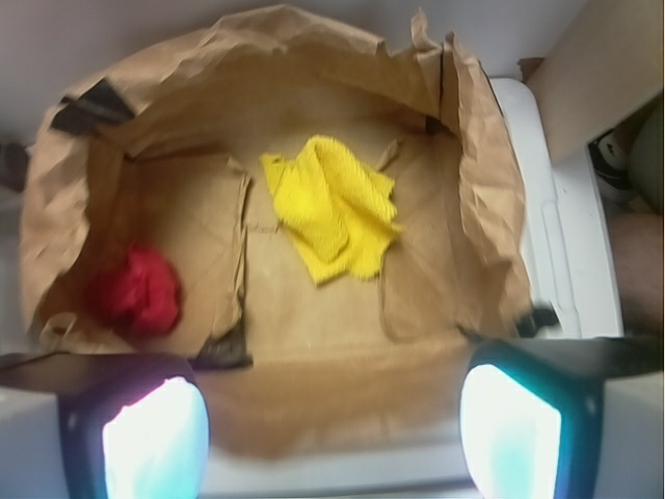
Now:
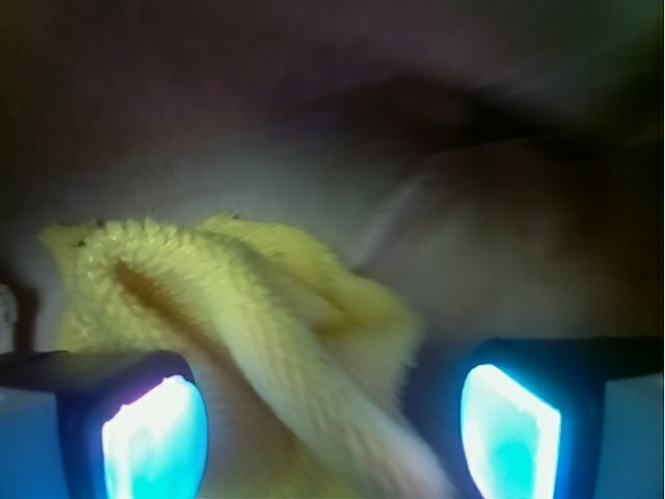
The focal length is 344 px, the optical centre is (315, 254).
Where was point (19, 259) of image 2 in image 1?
[247, 166]
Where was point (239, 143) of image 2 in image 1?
[337, 131]
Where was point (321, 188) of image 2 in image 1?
[367, 149]
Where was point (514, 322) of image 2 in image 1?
[441, 206]
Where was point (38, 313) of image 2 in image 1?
[253, 186]
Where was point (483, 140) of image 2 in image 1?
[430, 134]
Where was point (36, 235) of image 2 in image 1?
[258, 157]
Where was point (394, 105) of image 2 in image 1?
[397, 120]
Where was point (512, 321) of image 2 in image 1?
[440, 206]
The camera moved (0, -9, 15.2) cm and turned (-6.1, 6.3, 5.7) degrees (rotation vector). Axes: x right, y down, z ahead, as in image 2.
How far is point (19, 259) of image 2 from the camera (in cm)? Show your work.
In image 1: (247, 166)
Lens distortion: too large to triangulate
Depth ~ 9.6 cm
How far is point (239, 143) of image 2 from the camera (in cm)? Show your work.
In image 1: (337, 131)
Lens distortion: small
Without the rotation = (337, 131) rotated by (6.1, -6.3, -5.7) degrees = (285, 88)
Disparity in y = 88 - 143 = -55 px
Pixels from centre = 88 - 254 = -166 px
Depth = (focal length * move down - pixels from centre * move ahead) / disparity = (344 * (-9) - (-166) * 15.2) / (-55) = (-3096 - (-2523.2)) / (-55) = -572.8 / (-55) = 10.4 cm
